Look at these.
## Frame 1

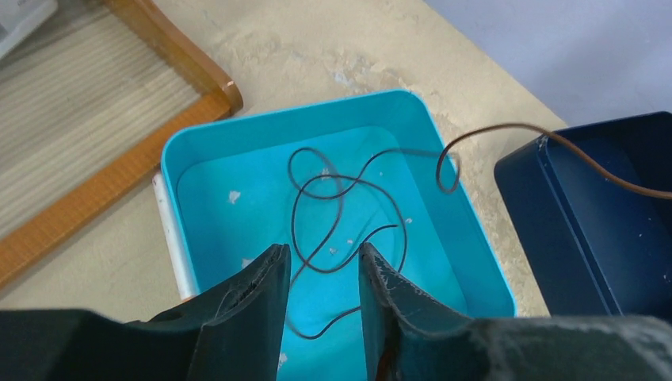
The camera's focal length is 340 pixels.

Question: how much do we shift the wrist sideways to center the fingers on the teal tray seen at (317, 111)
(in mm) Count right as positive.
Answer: -9

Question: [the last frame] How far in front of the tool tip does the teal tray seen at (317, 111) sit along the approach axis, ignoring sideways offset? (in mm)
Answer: 120

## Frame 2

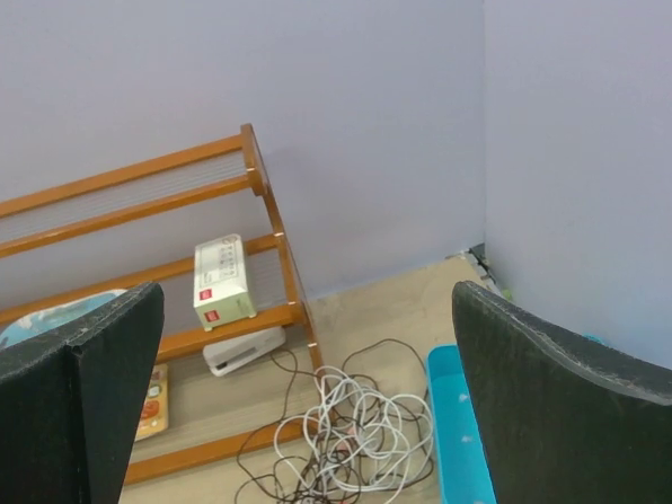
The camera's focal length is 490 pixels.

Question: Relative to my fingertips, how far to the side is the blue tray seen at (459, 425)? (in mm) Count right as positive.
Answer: 160

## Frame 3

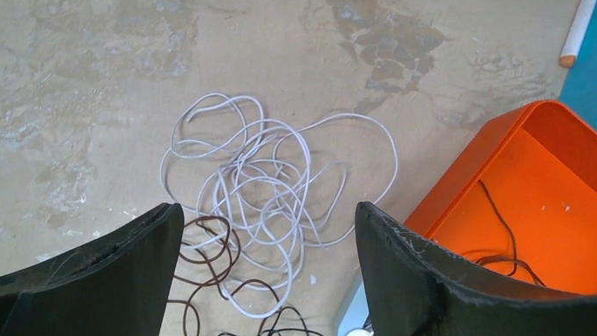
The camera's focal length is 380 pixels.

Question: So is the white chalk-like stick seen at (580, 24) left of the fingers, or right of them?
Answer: right

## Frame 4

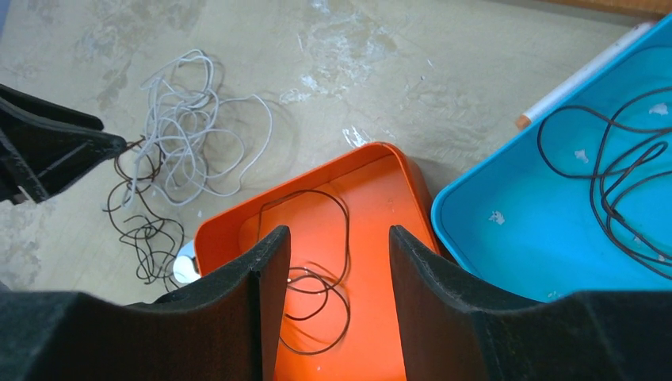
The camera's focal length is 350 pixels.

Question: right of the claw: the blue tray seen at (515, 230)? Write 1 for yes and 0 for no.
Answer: 1

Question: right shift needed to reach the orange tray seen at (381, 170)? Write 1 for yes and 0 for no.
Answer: 1

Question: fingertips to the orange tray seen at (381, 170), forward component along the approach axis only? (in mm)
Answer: 110

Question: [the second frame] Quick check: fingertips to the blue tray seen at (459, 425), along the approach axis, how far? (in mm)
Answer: 90

